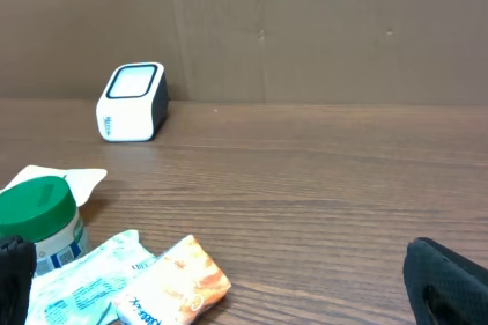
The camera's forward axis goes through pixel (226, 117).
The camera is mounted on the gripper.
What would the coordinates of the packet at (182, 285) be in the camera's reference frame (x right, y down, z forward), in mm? -33, 123, 276
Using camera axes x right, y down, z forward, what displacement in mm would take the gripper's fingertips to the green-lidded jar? -155, 40, 204
